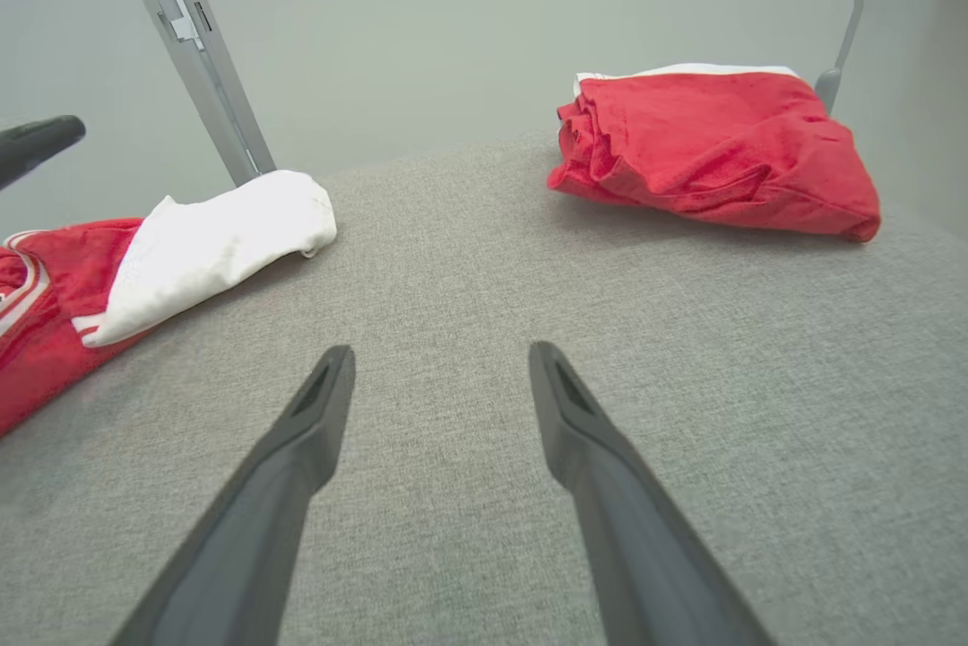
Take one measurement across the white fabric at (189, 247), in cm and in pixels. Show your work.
True size ≈ 13.0 cm
Endpoints: (114, 281), (323, 189)
Size in the image = √((323 − 114)² + (281 − 189)²) = 228 px
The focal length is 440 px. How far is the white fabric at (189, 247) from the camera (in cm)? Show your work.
Distance from the camera = focal length × true size ÷ size in the image = 440 × 13.0 ÷ 228 = 25.1 cm
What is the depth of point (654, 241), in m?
0.239
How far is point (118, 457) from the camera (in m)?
0.192
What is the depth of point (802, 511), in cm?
13.9
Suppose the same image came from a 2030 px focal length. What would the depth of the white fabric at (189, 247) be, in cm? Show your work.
Distance from the camera = focal length × true size ÷ size in the image = 2030 × 13.0 ÷ 228 = 115.7 cm
